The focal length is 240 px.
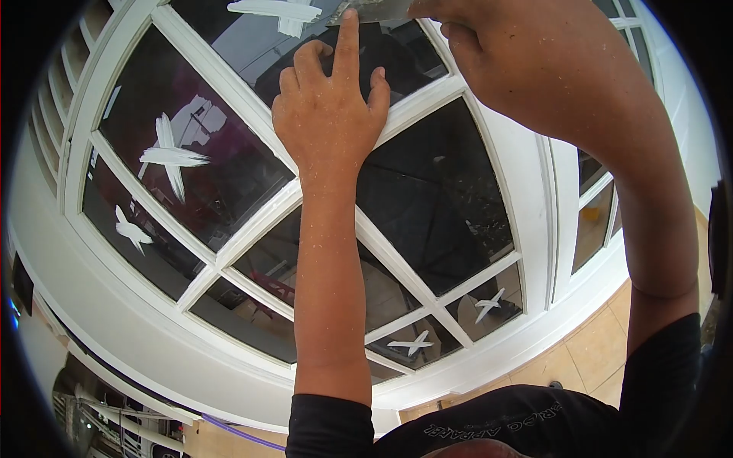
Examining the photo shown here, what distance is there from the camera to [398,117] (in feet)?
0.735

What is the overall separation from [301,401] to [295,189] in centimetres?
24.8

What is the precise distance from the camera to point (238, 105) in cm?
18.5

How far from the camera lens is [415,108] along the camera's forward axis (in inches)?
8.70

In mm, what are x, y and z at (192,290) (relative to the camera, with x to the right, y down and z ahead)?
(-312, 92, 326)

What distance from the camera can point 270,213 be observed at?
27.1 cm

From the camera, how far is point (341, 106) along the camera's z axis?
0.175 m

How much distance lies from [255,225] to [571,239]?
63.4cm

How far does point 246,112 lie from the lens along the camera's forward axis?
19.1cm

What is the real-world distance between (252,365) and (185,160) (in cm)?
53.0

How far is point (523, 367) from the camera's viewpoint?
976 mm

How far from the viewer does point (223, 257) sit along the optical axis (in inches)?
11.81

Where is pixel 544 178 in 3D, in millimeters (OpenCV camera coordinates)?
(280, -95, 286)

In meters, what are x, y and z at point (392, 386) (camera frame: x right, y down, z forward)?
(0.088, 0.531, 0.723)

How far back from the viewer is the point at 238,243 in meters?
0.290
